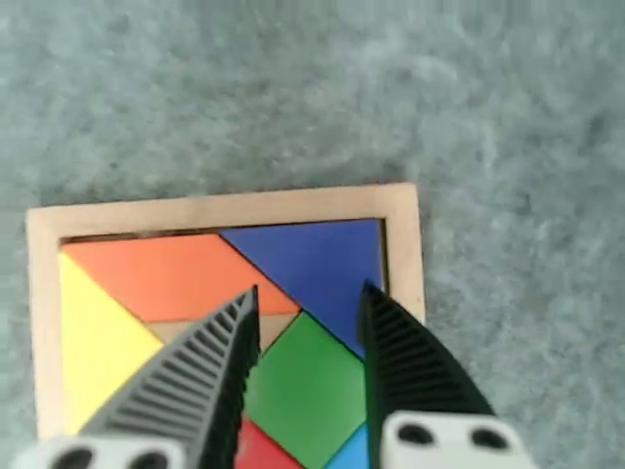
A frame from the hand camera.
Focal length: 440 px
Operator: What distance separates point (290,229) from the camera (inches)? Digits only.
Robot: 5.3
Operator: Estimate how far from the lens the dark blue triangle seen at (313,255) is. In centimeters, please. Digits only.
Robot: 13.4
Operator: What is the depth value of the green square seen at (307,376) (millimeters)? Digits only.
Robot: 133
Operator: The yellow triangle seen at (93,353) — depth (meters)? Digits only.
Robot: 0.135
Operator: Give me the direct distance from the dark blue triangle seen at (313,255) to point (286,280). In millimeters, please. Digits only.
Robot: 11
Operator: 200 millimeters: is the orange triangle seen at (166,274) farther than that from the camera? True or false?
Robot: False.
